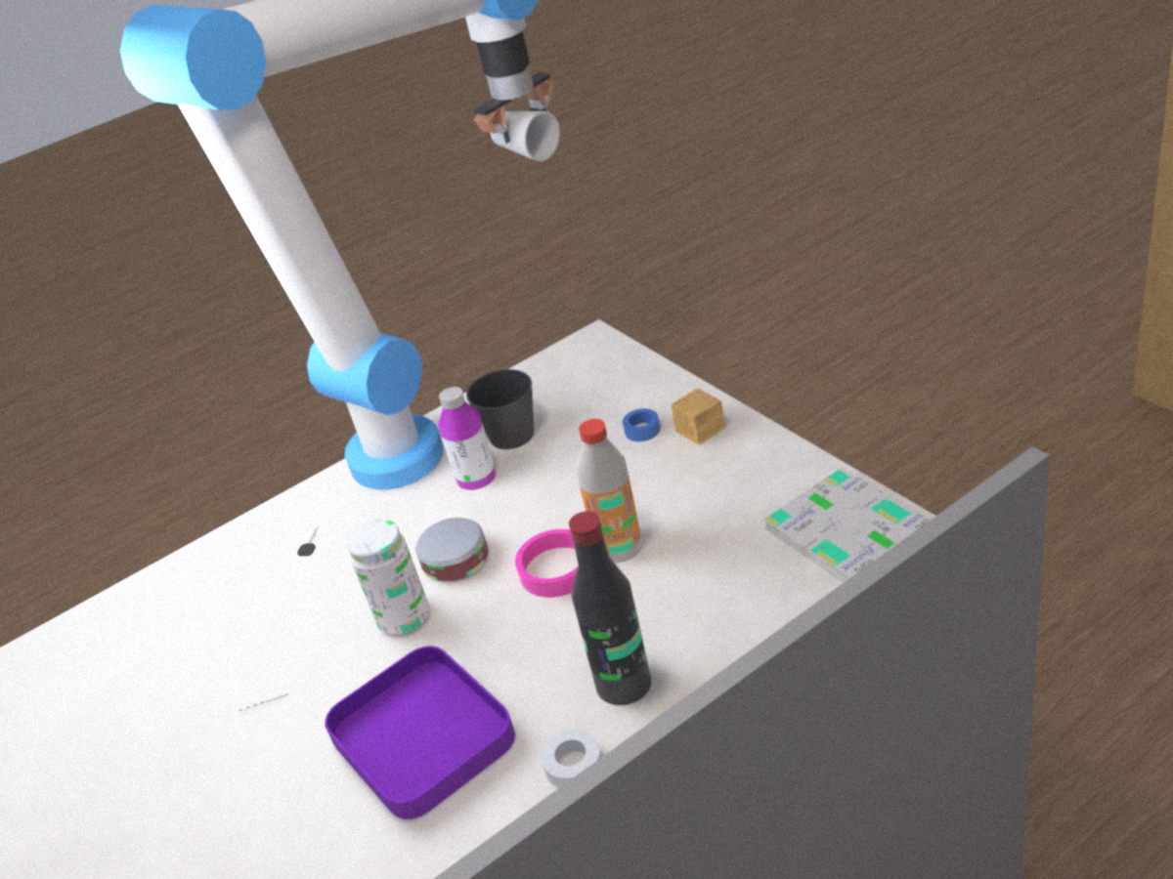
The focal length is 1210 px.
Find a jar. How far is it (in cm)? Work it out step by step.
Position in the image: (387, 576)
Edge pixels: (366, 521), (410, 630)
Span in the image = √((410 − 366)² + (630 − 521)²) = 118 px
Actual span ≈ 13.8 cm
Depth = focal length × actual span / span in the image = 1210 × 13.8 / 118 = 141.5 cm
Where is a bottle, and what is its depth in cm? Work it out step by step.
Position in the image: (607, 617)
Edge pixels: (575, 615), (633, 601)
Span in the image = √((633 − 575)² + (615 − 601)²) = 60 px
Actual span ≈ 5.8 cm
Depth = focal length × actual span / span in the image = 1210 × 5.8 / 60 = 117.0 cm
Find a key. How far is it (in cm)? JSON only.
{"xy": [308, 546], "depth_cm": 154.7}
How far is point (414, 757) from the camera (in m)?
1.246
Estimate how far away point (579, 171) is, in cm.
409.1
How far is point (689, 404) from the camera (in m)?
1.564
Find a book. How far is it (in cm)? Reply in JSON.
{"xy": [844, 523], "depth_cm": 138.6}
